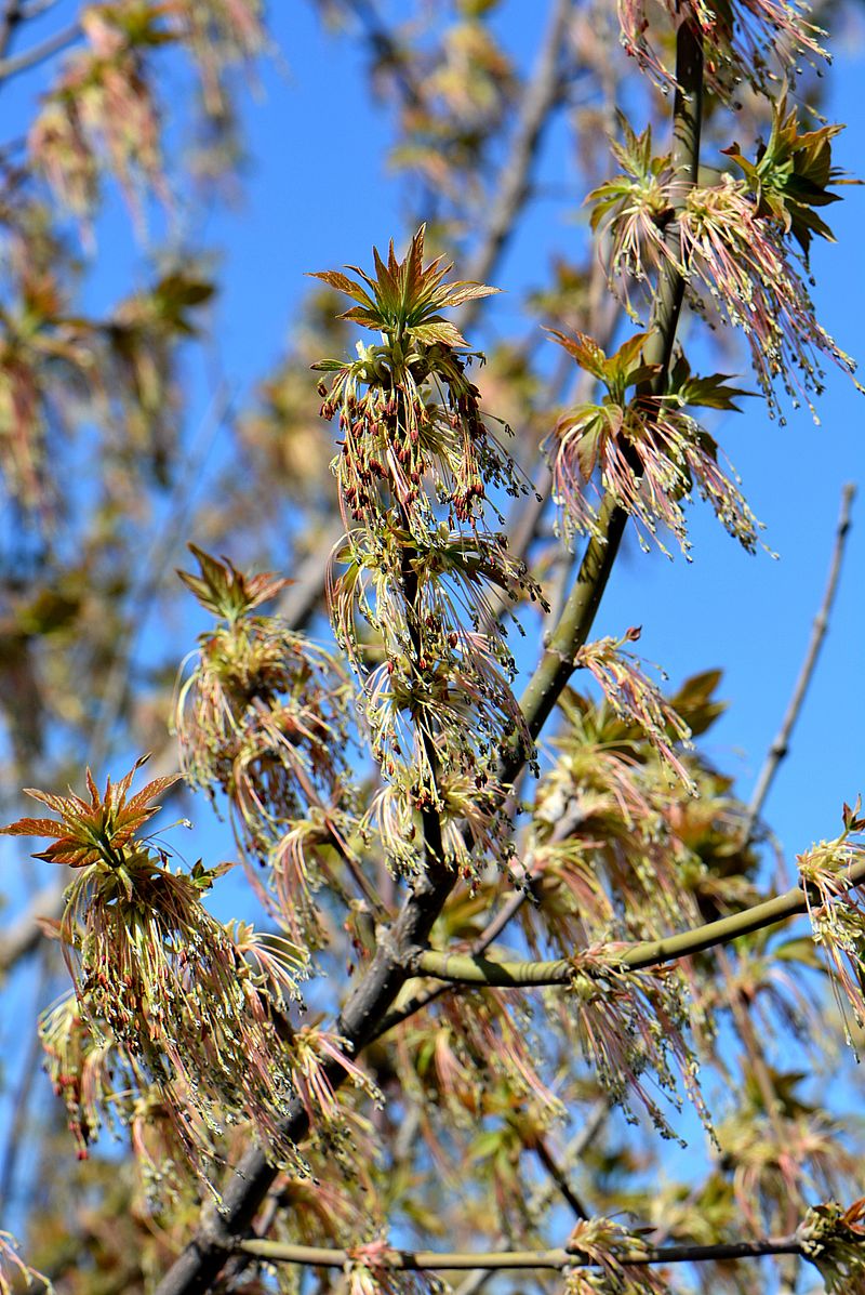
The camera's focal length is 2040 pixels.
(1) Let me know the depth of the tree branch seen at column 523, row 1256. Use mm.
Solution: 599 mm
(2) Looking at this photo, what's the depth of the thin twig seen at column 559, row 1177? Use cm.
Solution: 72.9 cm
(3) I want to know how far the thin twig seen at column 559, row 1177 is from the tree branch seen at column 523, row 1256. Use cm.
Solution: 13.2 cm
